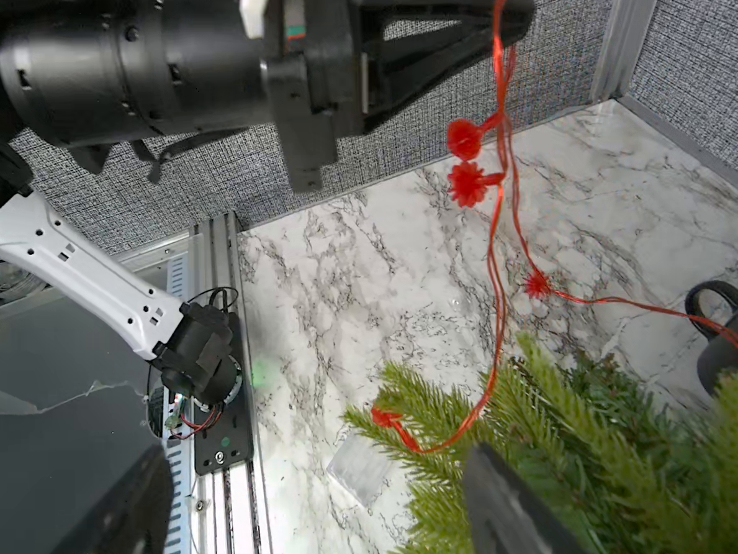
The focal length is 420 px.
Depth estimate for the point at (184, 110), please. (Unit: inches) About 5.9 in from the camera.
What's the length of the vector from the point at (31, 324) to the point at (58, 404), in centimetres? Around 18.8 cm, point to point.
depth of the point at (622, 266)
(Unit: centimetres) The camera is 59.8 cm from the point at (622, 266).
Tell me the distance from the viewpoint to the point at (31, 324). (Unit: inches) 26.5 in from the camera.
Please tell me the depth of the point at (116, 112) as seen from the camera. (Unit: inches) Close to 5.8 in.
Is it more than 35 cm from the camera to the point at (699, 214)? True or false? True.
